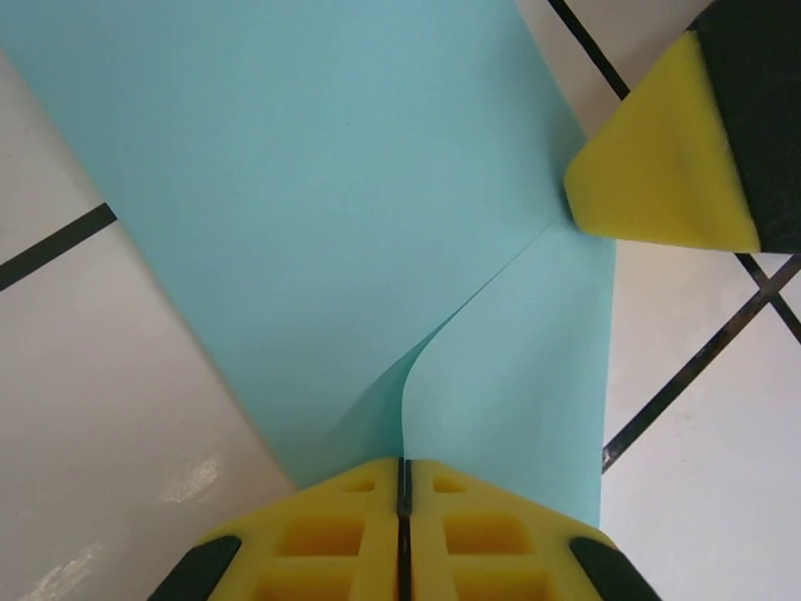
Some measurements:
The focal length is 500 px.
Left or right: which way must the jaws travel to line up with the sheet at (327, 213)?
left
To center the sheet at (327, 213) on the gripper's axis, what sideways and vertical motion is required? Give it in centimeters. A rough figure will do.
2 to the left; 4 up
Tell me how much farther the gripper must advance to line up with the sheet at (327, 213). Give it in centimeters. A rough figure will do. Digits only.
3
